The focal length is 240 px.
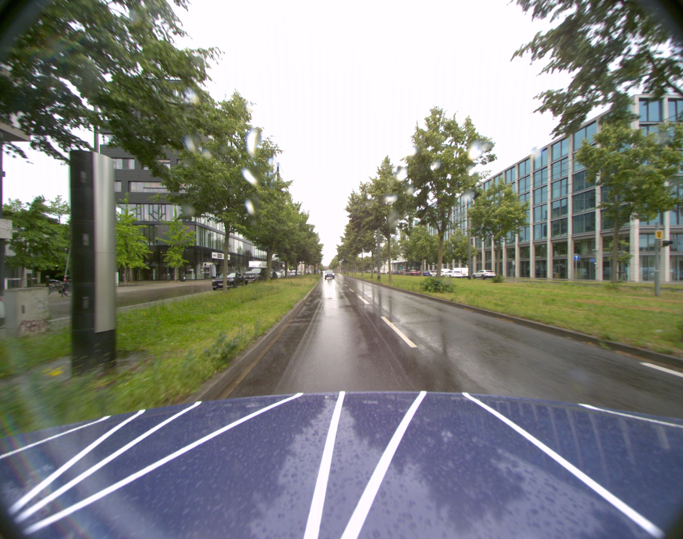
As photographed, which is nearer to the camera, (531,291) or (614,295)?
(614,295)

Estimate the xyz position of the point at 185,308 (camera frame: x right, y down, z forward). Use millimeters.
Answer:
(-5800, 1337, 8835)

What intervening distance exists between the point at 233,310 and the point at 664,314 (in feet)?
51.5

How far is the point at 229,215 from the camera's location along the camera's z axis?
41.7 feet

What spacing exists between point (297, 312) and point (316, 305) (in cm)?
208

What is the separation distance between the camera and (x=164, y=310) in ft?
27.2

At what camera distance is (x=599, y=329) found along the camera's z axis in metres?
6.55

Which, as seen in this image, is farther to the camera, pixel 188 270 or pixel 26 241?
pixel 188 270

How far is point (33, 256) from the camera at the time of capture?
1615cm

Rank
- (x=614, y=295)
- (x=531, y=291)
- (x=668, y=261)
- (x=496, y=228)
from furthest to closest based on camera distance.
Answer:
(x=668, y=261) → (x=496, y=228) → (x=531, y=291) → (x=614, y=295)

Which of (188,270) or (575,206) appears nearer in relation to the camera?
(188,270)

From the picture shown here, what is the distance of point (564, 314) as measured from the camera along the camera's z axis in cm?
878

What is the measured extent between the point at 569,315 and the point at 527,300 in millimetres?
4770

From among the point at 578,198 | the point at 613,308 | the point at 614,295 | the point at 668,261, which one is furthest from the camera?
the point at 578,198

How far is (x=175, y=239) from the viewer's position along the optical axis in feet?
103

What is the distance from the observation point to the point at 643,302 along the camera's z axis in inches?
485

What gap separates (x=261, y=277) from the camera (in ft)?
84.0

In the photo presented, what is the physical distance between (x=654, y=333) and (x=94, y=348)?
38.6ft

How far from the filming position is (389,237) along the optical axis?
76.9 ft

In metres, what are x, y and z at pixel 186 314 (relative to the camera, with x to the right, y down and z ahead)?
(-4.99, 1.34, 7.63)

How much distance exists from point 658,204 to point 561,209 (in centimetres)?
3846

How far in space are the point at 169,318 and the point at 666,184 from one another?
22.7 meters

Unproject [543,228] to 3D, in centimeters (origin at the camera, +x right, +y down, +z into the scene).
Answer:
(3844, -831, 4601)
